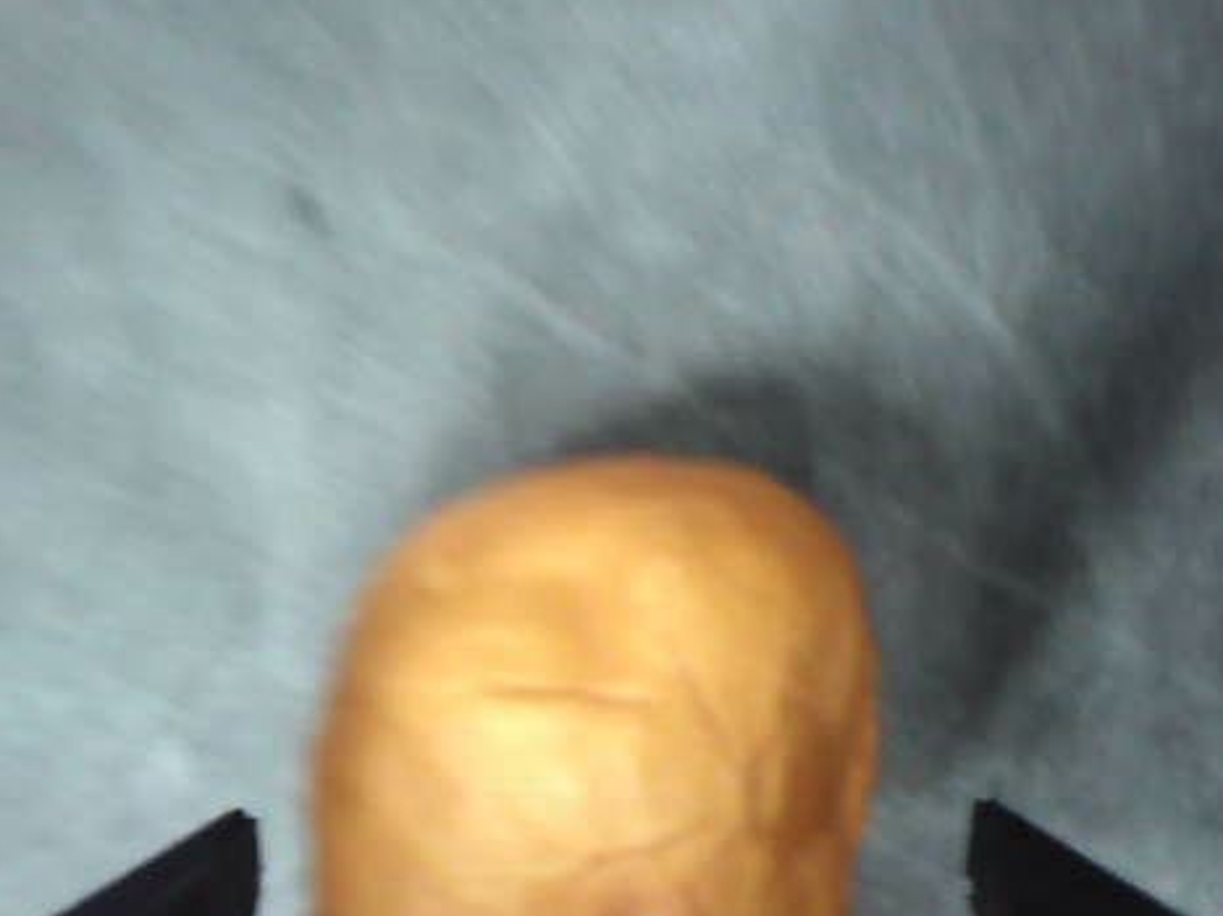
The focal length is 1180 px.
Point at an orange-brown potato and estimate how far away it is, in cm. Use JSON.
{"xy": [597, 749], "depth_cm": 8.5}
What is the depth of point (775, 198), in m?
0.12
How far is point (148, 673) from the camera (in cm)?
14.1
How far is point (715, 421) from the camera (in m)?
0.13
